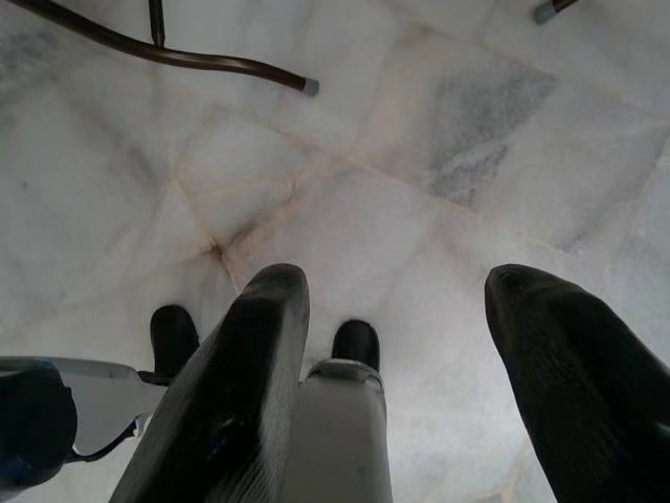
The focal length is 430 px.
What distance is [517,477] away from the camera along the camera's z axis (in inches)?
24.15

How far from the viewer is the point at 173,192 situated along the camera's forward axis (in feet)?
2.31

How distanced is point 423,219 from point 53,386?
513mm

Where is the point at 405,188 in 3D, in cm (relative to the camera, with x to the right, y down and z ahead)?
(11.1, -9.2, 67.0)

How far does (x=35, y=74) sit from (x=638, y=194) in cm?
104.1

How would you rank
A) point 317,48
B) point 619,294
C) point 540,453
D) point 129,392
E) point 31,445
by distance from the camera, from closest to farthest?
point 540,453
point 31,445
point 129,392
point 619,294
point 317,48

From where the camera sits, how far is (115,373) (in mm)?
446

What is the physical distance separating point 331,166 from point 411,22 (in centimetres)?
27.8

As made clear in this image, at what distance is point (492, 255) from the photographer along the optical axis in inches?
25.56

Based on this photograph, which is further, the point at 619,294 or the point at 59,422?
the point at 619,294

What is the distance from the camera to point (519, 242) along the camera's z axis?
648 millimetres

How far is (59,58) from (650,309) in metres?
1.07

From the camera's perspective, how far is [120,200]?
2.332 feet

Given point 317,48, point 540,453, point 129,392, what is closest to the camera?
point 540,453

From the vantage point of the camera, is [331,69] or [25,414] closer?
[25,414]

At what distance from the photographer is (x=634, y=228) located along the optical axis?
63.7 centimetres

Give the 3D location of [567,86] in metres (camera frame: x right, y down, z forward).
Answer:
(0.370, -0.254, 0.667)

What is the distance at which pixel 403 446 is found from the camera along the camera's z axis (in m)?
0.63

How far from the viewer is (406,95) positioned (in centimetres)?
68.6

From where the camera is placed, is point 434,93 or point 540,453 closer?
point 540,453

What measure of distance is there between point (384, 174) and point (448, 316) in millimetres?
245

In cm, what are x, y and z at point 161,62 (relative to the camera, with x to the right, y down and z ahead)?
(-23.9, -25.2, 57.3)

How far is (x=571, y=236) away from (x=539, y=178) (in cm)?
10.1
